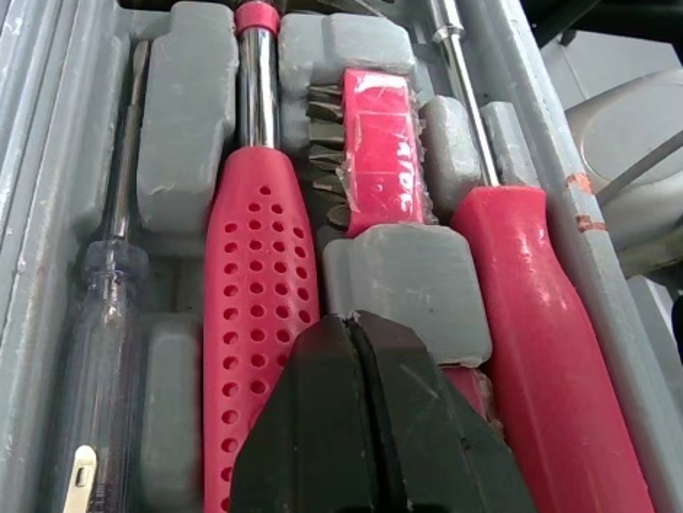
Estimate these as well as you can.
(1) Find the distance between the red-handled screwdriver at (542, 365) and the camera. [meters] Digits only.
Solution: 0.109
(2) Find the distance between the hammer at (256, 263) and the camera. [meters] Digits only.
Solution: 0.106
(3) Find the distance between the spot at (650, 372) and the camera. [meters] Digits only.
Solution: 0.113
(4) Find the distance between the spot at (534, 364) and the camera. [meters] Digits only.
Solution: 0.110
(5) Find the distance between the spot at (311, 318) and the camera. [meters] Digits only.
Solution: 0.104
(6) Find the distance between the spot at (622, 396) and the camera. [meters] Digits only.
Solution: 0.111
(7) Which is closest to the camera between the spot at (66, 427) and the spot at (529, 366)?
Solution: spot at (66, 427)
